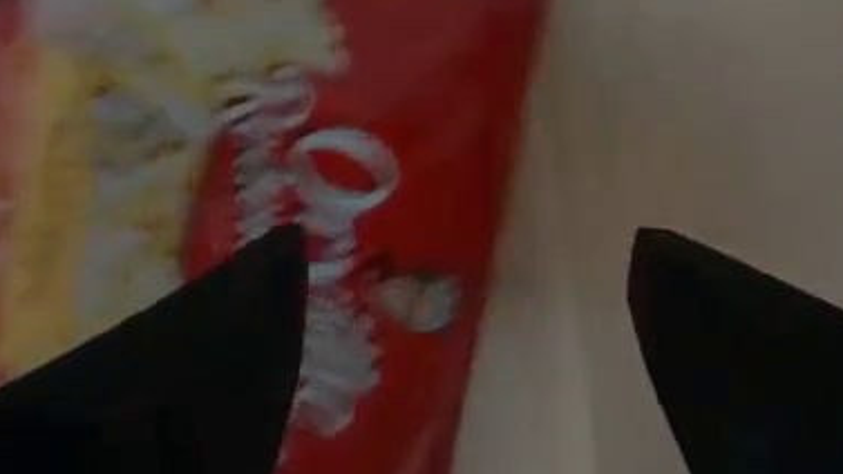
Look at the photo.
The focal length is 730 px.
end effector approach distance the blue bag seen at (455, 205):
not in this picture
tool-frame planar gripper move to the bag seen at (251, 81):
left by 1.5 inches, up by 0.8 inches
